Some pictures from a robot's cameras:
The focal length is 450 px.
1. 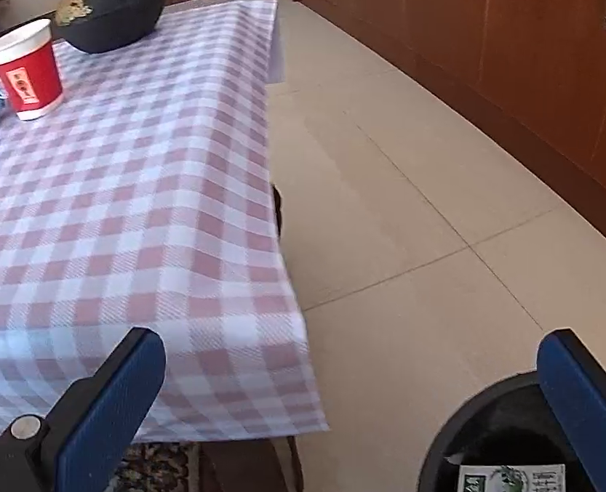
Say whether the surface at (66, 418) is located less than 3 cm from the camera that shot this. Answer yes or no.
no

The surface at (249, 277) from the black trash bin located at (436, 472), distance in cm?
23.2

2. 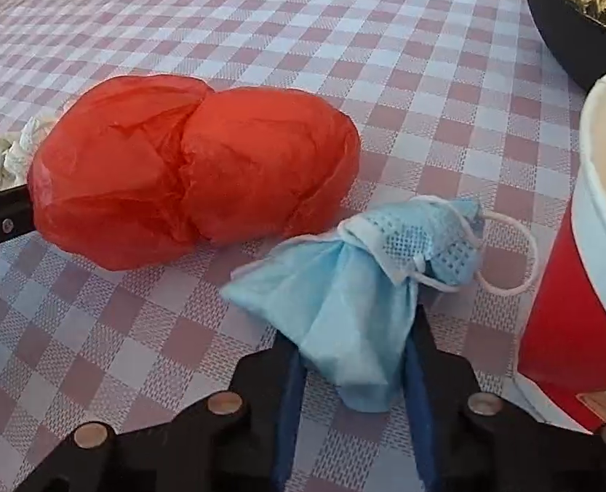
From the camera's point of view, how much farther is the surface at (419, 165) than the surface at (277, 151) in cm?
4.4

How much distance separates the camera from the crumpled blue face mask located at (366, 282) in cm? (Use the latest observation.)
10.3

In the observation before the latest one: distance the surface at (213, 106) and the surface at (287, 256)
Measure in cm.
53.0

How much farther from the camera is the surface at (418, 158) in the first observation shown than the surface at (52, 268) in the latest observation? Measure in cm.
84.5

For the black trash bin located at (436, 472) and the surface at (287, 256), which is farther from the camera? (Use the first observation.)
surface at (287, 256)

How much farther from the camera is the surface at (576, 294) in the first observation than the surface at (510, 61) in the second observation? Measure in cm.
48.5

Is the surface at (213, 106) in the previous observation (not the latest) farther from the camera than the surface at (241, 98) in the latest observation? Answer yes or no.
yes

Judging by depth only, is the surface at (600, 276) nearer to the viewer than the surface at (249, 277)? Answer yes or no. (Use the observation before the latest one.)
no

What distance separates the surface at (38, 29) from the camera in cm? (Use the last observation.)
29.4

